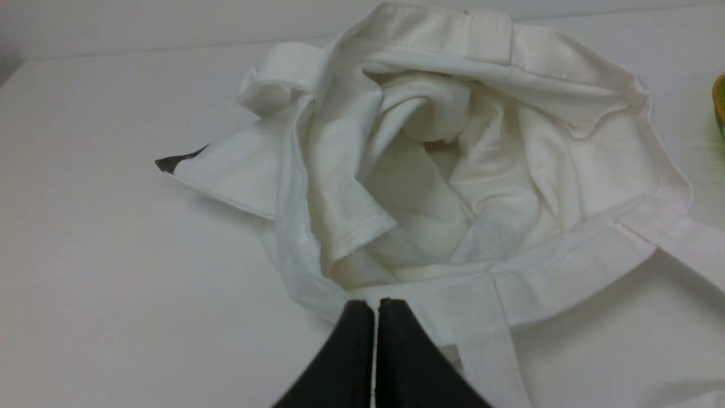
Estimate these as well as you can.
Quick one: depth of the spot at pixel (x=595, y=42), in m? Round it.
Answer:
0.53
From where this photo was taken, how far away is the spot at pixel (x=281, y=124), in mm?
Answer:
307
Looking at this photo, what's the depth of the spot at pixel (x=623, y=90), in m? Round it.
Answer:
0.29
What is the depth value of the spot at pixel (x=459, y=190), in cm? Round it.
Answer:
35
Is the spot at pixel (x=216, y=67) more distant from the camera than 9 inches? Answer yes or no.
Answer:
Yes.
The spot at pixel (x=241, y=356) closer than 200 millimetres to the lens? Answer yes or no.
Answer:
No.
